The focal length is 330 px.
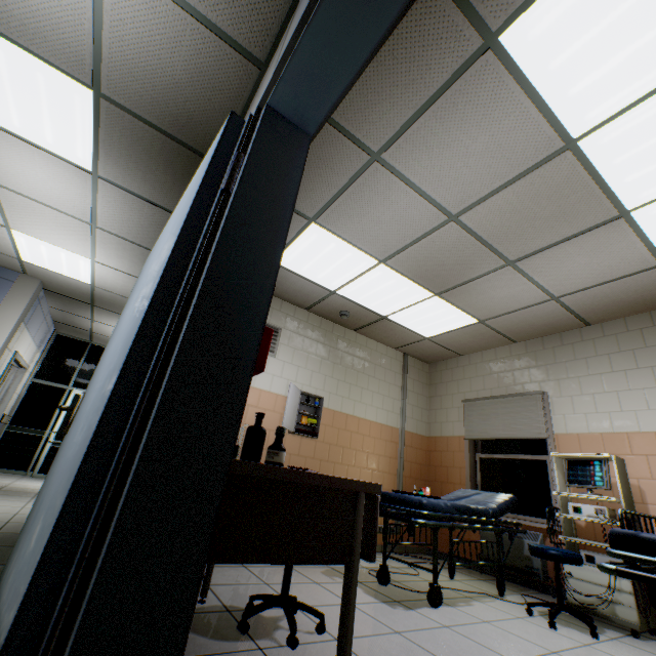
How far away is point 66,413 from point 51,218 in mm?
5675

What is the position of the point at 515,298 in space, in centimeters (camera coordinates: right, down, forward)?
(241, -38, 423)

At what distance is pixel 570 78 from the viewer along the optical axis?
2.04 m

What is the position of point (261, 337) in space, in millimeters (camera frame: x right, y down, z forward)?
(-203, 30, 1008)

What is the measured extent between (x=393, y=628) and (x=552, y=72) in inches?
147

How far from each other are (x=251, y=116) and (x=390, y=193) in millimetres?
1994

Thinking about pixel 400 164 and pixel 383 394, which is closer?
pixel 400 164

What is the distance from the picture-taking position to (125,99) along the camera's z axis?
8.44 feet

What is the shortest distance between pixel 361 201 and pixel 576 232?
2064mm

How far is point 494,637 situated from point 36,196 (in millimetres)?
6040

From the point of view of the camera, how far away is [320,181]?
119 inches

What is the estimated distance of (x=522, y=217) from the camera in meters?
3.05

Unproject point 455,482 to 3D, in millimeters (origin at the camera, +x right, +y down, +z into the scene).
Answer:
(2096, 2533, 5387)

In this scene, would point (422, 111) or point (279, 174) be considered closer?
point (279, 174)

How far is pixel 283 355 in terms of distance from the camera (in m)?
4.89

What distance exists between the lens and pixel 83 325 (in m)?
7.65

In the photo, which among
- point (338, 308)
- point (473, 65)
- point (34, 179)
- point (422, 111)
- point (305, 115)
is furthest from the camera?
point (338, 308)

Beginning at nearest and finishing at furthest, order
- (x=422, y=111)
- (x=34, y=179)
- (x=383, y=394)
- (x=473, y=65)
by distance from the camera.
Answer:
(x=473, y=65) → (x=422, y=111) → (x=34, y=179) → (x=383, y=394)

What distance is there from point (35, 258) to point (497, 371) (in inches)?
299

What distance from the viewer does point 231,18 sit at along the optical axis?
201cm

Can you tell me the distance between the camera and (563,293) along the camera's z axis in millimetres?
3994

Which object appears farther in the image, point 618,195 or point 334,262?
point 334,262

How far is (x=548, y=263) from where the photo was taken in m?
3.56
